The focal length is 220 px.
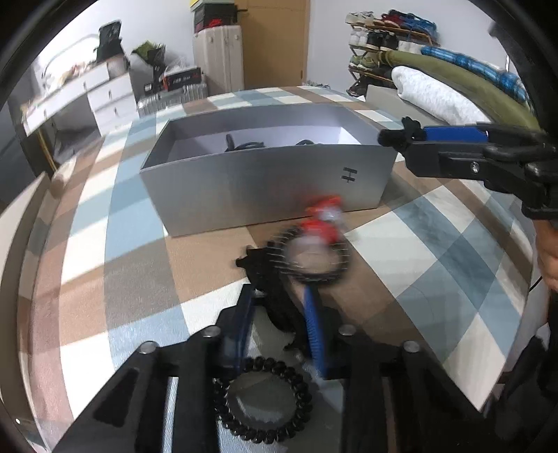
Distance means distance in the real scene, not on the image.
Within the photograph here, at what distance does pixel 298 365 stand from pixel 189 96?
4.763ft

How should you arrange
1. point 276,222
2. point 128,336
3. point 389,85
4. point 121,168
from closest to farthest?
1. point 128,336
2. point 276,222
3. point 121,168
4. point 389,85

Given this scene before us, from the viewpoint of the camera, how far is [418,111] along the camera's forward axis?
0.321 m

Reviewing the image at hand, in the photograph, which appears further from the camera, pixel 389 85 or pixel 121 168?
pixel 389 85

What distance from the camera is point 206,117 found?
0.556 feet

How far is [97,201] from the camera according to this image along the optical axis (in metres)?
0.188

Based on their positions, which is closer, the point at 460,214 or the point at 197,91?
the point at 460,214

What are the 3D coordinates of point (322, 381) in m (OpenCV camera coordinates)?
(0.024, 0.079, 0.097)

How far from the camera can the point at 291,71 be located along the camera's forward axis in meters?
1.807

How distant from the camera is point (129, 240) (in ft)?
0.503

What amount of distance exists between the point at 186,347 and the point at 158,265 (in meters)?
0.095

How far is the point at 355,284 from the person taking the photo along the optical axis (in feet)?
0.446

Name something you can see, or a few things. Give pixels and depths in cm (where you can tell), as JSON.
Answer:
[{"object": "black hair clip", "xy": [275, 299], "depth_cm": 11.6}, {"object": "checked rug", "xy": [132, 251], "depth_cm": 14.7}, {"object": "grey box", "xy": [264, 188], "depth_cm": 14.1}, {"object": "black coil hair tie", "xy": [262, 400]}, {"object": "red-topped clear ring", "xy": [321, 223]}]

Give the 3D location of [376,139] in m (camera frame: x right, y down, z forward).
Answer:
(0.084, -0.086, 0.158)

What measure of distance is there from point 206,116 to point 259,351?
19.4 centimetres

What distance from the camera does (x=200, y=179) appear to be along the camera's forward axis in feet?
0.403

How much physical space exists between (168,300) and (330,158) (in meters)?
0.142

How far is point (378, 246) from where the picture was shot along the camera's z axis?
0.156 m
